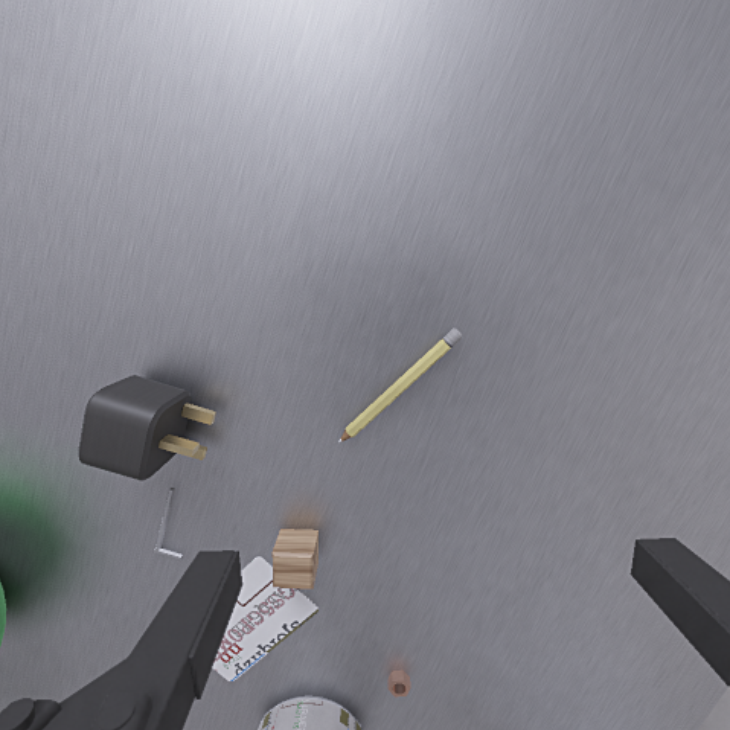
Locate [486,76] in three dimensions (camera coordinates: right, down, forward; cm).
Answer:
(5.8, -13.8, 17.9)

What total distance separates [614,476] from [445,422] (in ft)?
0.340

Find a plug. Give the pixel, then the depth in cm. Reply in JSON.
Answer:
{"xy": [139, 427], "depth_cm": 17.9}

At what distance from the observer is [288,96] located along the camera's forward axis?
0.182 m

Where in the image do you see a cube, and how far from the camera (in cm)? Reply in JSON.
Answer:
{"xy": [296, 558], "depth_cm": 21.5}

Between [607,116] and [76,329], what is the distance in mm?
297

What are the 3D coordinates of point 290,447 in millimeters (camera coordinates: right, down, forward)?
(-44, 48, 225)

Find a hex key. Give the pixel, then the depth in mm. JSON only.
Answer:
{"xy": [163, 528], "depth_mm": 236}

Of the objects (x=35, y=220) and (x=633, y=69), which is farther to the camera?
(x=35, y=220)

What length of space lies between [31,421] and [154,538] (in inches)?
3.97

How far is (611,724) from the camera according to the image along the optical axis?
0.267m

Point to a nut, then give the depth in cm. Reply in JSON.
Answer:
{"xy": [398, 683], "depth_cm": 26.2}

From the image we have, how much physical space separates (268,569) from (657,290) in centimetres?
27.4

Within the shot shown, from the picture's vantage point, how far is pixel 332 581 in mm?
245

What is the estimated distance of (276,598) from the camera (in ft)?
0.814

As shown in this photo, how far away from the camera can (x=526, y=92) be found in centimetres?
18.0

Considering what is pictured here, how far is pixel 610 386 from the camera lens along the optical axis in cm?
21.3

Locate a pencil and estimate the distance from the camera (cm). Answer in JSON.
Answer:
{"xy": [403, 384], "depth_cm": 20.8}

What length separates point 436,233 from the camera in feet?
0.642

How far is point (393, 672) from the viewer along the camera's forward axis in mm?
259

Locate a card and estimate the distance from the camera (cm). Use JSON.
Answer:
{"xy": [259, 621], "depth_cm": 25.2}

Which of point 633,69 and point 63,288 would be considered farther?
point 63,288
